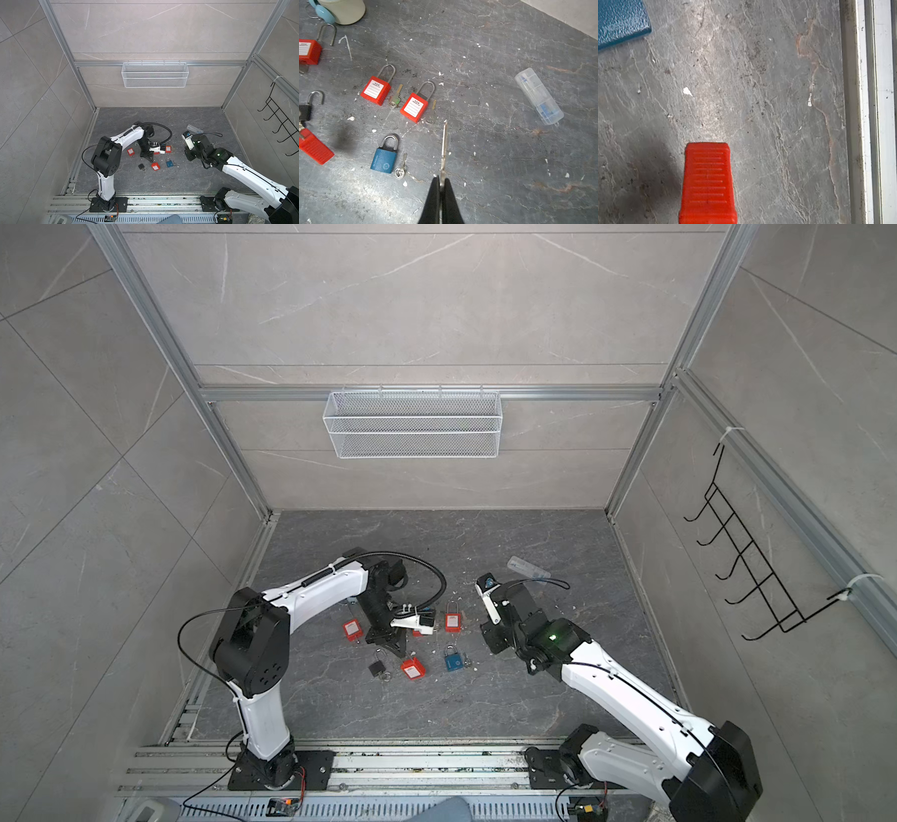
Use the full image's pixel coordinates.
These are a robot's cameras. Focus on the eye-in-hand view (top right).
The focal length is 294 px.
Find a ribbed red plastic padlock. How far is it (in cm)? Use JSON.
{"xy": [707, 215], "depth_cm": 9.9}
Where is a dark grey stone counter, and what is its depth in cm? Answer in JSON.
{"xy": [767, 111], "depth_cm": 19.2}
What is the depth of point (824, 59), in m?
0.21
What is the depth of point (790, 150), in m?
0.20
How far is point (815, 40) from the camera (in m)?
0.20
